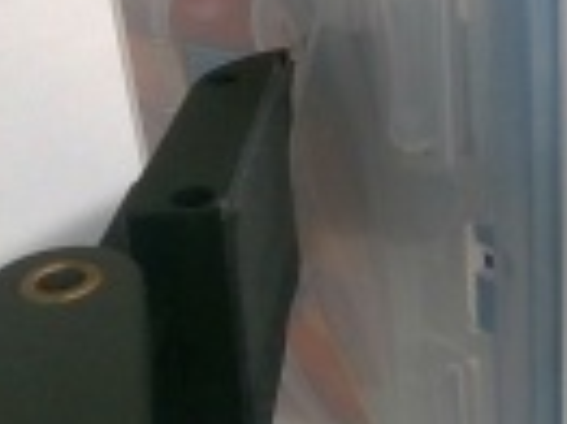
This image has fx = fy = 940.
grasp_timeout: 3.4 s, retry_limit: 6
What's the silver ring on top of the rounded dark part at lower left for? The ring on that part is brass or gold coloured, not silver, and it lines a hole.
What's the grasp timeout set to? 3.4 s
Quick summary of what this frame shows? Dark gripper-like parts on the left sit right up against a translucent plastic container on the right, with a plain white area at upper left.
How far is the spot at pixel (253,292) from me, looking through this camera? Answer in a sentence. From where the picture was taken, the spot at pixel (253,292) is about 8.8 cm away.
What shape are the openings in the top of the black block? Round holes
